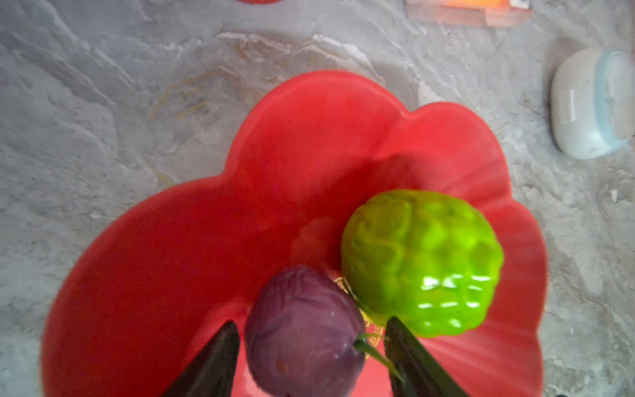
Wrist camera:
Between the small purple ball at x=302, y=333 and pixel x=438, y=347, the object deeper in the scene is pixel x=438, y=347.
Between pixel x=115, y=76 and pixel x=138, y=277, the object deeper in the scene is pixel x=115, y=76.
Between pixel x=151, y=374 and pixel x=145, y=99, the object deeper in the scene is pixel x=145, y=99.
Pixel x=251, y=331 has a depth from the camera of 9.0 centimeters.
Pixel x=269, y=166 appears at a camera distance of 9.3 centimeters.
